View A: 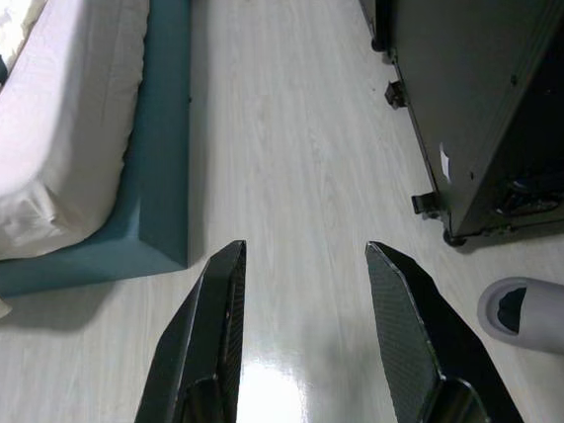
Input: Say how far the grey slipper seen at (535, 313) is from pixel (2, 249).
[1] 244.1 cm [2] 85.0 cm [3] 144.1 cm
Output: [2]
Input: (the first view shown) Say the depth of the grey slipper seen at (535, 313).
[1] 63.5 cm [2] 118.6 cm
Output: [1]
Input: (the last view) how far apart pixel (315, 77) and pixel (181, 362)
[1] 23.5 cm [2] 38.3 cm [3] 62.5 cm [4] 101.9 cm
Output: [4]
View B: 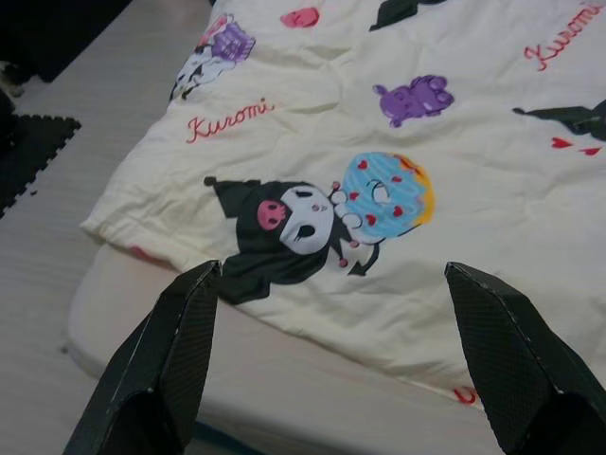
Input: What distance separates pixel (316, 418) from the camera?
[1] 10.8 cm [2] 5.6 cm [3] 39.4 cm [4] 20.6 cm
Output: [3]
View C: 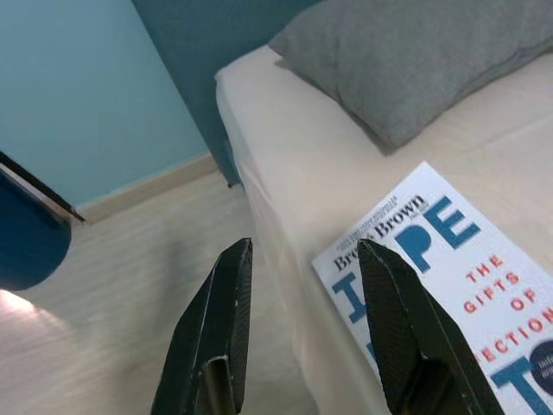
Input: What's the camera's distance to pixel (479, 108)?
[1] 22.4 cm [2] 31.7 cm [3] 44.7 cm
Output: [3]
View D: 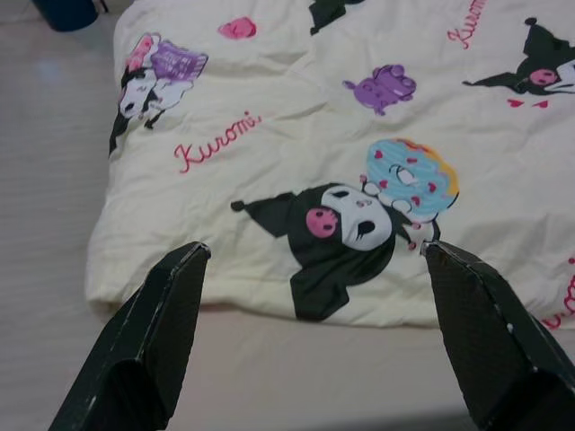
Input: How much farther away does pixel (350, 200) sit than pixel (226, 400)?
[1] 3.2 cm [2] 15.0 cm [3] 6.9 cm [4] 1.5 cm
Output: [3]
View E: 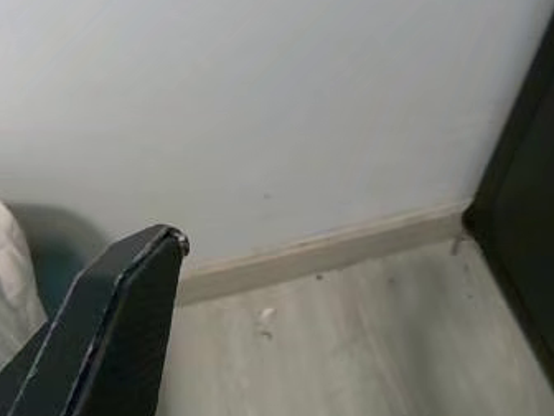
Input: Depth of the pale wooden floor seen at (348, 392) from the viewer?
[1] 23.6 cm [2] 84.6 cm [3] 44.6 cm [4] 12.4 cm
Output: [2]
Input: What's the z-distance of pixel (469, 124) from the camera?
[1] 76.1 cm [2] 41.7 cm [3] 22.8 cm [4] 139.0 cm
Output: [1]
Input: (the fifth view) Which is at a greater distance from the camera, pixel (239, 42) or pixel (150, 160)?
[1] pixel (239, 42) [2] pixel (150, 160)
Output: [2]
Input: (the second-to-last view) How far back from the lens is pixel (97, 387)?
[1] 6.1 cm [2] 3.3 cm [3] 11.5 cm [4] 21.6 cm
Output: [1]
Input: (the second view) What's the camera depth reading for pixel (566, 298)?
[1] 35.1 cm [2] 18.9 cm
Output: [1]
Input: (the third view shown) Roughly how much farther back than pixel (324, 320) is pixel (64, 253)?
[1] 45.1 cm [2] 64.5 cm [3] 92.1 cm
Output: [2]
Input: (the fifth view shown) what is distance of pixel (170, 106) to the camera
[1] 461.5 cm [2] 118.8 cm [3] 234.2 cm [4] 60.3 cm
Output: [4]
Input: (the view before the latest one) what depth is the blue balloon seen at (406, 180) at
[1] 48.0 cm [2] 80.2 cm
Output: [1]
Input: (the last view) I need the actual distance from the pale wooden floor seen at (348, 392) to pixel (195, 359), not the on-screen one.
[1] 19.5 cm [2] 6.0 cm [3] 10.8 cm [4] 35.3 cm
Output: [1]
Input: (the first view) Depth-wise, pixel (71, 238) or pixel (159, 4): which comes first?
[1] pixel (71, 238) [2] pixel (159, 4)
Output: [1]
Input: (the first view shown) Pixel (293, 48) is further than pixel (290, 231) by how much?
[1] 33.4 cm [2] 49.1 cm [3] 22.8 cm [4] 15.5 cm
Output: [3]
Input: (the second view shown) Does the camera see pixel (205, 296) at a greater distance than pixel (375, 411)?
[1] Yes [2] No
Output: [2]
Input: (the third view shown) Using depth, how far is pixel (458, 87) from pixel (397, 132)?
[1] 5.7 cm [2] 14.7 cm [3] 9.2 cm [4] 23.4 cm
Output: [3]
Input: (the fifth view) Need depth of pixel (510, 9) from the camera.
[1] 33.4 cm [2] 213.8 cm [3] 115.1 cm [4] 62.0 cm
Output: [4]
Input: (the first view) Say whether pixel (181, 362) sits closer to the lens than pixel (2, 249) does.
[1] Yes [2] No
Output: [1]
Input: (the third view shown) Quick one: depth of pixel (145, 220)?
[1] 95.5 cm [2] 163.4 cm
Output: [1]
